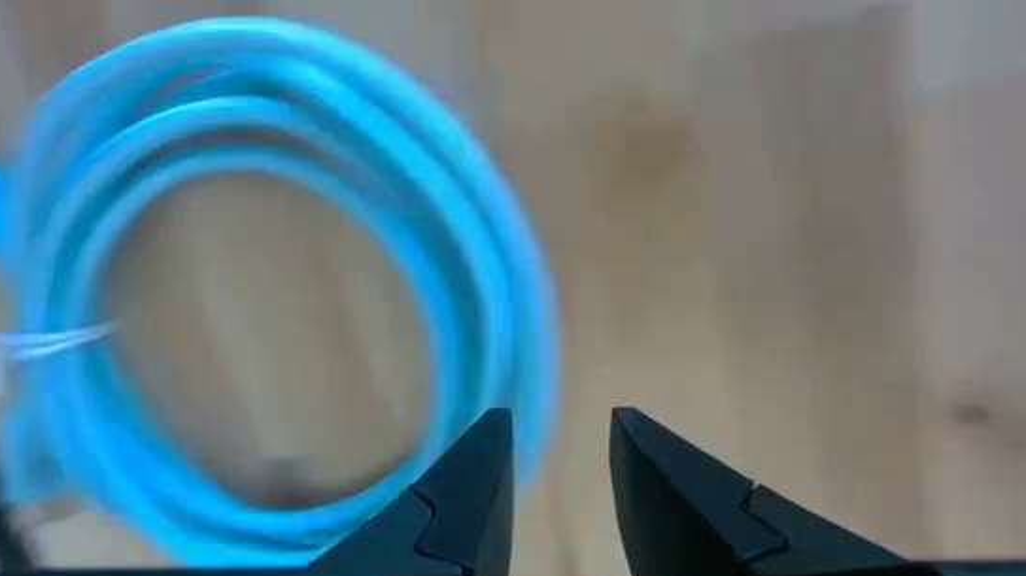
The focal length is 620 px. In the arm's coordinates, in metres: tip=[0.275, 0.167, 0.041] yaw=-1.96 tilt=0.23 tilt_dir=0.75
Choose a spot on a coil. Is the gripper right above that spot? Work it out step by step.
Coil: at (274, 284)
Where the gripper would land: (600, 363)
Error right in the picture ~ -0.087 m
Error up in the picture ~ 0.017 m
Picture right, in the arm's axes = (cos(yaw), sin(yaw)) = (cos(-1.96), sin(-1.96)) = (-0.379, -0.925)
Picture up, in the arm's axes = (-sin(yaw), cos(yaw)) = (0.925, -0.379)
Move = error right * picture right + error up * picture up = -0.087 * (-0.379, -0.925) + 0.017 * (0.925, -0.379) = (0.049, 0.074) m
Target = tip + move = (0.275, 0.167) + (0.049, 0.074) = (0.324, 0.241) m
Length of the move = sqrt(0.049**2 + 0.074**2) = 0.089 m
Lined up (within 0.02 m)? 0.089 >= 0.02, so no
